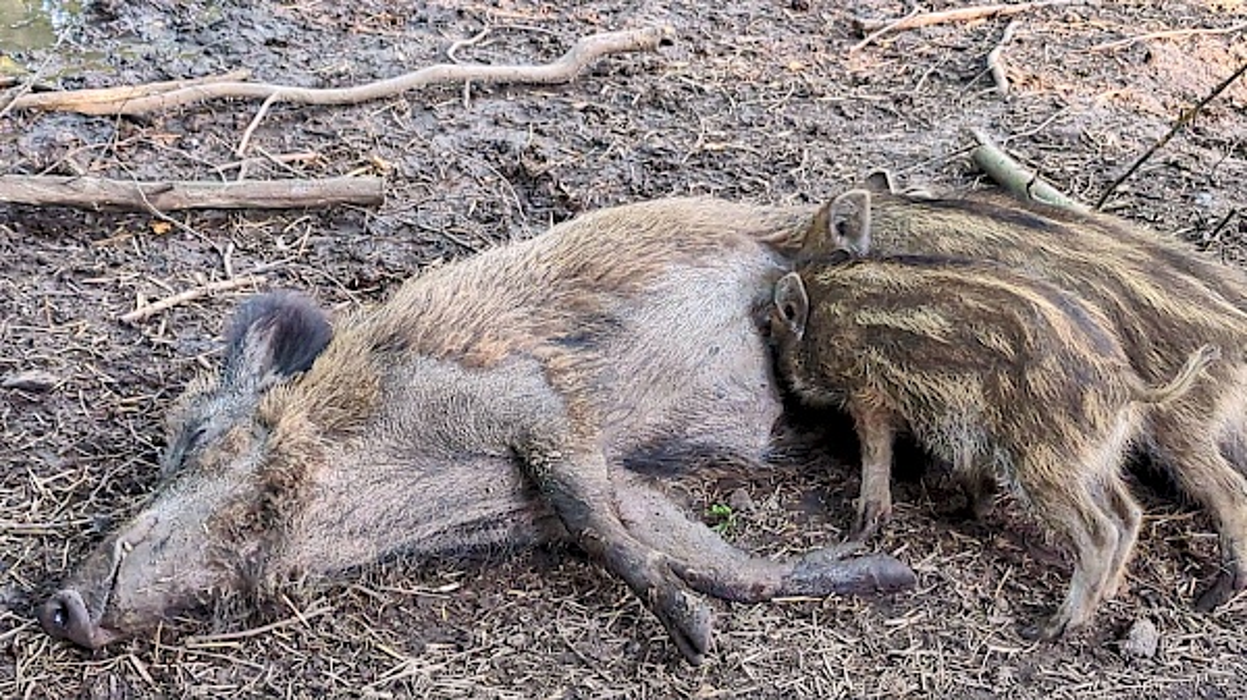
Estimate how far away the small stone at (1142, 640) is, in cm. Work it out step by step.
Opposite edges: (1119, 641), (1159, 641)
Physical size: about 9.2 cm
Size in the image = 1159 - 1119 = 40 px
Focal length: about 1480 px
Depth = focal length * physical size / size in the image = 1480 * 9.2 / 40 = 340.4 cm
